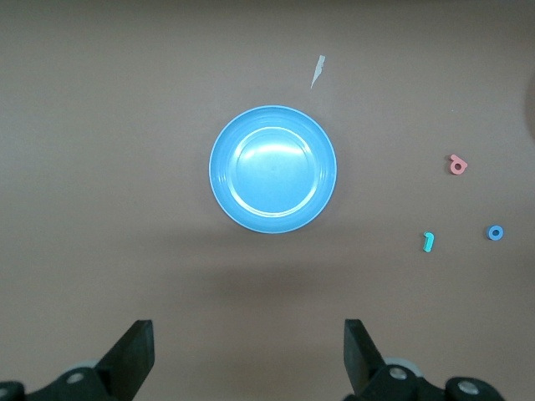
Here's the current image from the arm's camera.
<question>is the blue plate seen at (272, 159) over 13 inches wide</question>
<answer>no</answer>
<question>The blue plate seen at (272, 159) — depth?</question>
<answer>51.8 centimetres, roughly.</answer>
